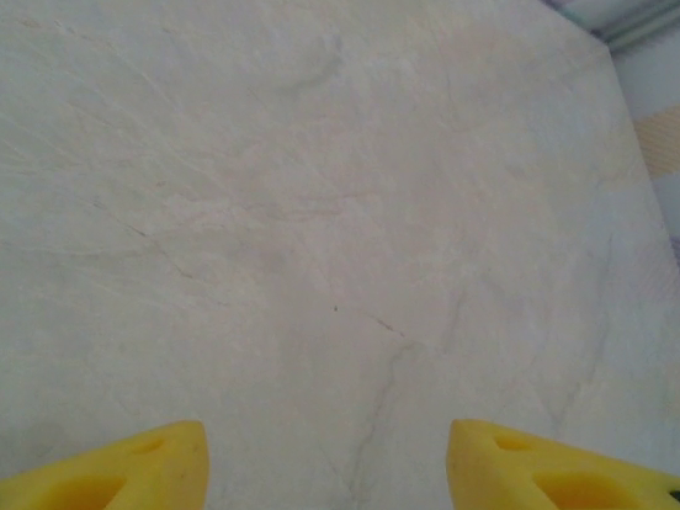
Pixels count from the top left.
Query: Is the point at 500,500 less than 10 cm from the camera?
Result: Yes
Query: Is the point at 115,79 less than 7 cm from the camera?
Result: No
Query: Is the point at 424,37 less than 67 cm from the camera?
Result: Yes
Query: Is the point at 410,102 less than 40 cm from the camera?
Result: Yes
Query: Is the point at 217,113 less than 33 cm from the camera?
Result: Yes
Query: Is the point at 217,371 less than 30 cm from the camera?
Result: Yes
